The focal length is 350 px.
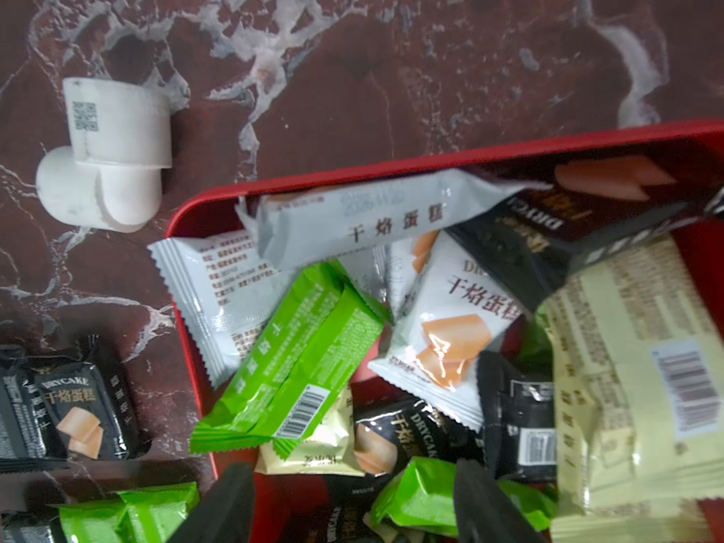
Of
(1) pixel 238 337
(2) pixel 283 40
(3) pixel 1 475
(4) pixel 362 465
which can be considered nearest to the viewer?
(1) pixel 238 337

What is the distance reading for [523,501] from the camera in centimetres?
15.2

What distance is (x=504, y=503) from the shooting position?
0.076 meters

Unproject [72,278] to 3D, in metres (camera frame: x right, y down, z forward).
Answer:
(-0.164, 0.004, 0.193)

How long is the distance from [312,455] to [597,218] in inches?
5.55

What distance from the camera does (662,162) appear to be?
0.116m

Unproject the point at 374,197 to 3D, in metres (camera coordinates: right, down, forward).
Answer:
(0.003, -0.018, 0.091)

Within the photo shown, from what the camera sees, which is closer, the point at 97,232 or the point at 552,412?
the point at 552,412

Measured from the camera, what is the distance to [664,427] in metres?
0.102

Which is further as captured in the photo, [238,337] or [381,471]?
[381,471]

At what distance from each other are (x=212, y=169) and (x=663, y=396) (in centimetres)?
19.1

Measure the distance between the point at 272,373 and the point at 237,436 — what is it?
32 mm

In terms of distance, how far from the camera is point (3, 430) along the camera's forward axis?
20.5 cm

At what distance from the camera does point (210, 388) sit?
0.442 feet

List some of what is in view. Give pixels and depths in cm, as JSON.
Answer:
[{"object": "white pipe elbow", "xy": [105, 158], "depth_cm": 13.7}]

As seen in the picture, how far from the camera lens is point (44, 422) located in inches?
8.15

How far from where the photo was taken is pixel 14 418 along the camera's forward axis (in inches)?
7.98

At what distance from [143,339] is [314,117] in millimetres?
150
